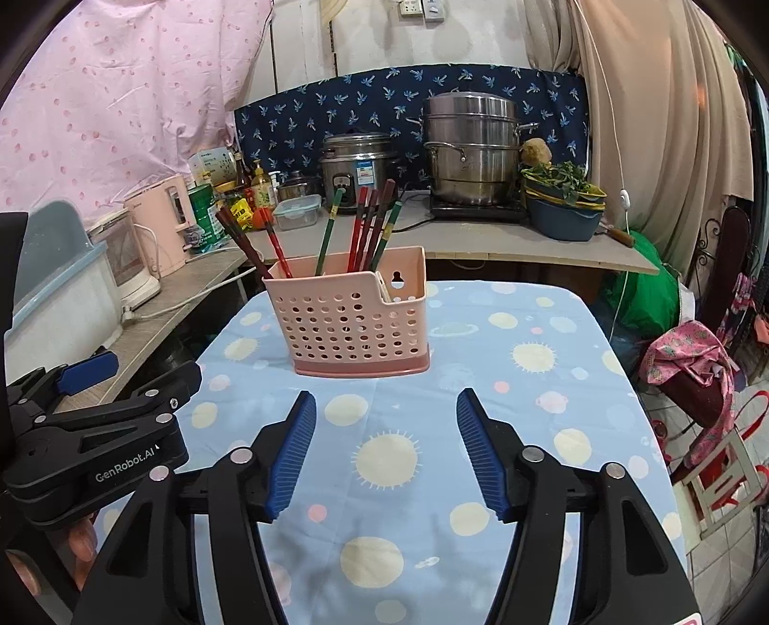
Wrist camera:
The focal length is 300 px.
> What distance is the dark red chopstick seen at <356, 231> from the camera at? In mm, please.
About 340 mm from the camera.
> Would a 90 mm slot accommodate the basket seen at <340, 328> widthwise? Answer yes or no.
No.
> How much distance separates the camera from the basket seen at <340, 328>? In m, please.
The camera is 0.343 m from the basket seen at <340, 328>.
